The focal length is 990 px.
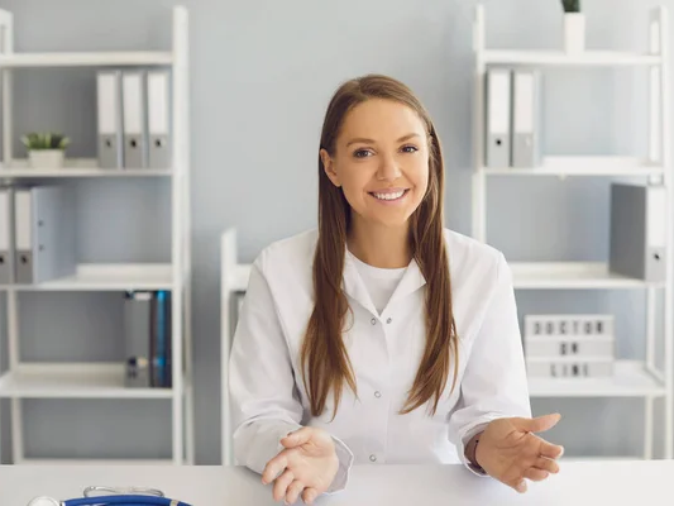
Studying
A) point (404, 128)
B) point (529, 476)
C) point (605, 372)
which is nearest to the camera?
point (529, 476)

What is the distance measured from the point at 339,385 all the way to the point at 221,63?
1.89 metres

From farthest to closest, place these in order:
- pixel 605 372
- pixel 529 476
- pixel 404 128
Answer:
1. pixel 605 372
2. pixel 404 128
3. pixel 529 476

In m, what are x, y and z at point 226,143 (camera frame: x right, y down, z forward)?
(-0.36, -0.36, 3.27)

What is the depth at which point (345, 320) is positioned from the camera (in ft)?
5.32

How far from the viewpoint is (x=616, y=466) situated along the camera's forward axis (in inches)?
52.2

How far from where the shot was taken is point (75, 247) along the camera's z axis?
327 centimetres

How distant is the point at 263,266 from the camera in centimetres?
167

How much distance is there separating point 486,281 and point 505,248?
1.67 metres

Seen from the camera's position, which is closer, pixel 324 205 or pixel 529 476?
pixel 529 476

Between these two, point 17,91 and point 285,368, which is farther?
point 17,91

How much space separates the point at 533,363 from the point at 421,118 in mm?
1666

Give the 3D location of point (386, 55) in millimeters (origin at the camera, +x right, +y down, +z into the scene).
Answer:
(162, -649, 3230)

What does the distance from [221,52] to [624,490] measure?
7.68ft

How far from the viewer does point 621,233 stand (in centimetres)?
311

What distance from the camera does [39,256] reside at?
3.01 metres

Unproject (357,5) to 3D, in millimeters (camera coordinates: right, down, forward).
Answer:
(66, -809, 3228)

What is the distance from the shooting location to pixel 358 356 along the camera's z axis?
1.61 m

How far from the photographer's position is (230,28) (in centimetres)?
324

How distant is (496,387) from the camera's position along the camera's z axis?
1.58 m

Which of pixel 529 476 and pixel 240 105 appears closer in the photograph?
pixel 529 476

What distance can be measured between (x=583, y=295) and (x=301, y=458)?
2.23 m

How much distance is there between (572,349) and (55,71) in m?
1.91
